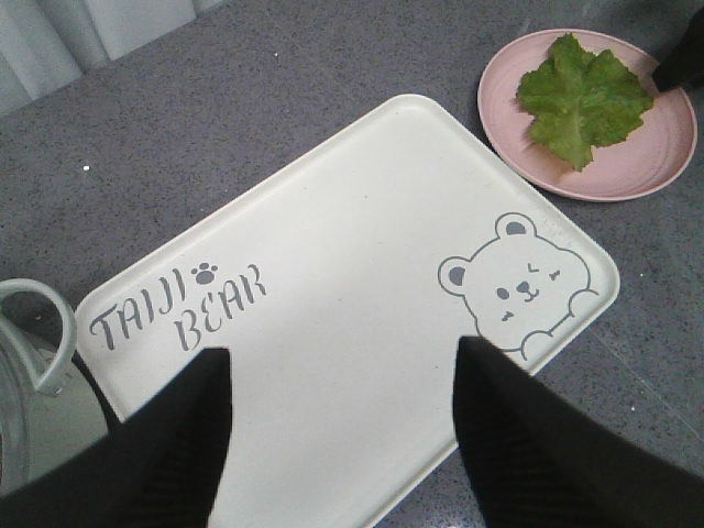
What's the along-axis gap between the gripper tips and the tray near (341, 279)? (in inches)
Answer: Approximately 12.0 inches.
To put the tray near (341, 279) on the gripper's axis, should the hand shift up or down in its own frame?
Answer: Down.
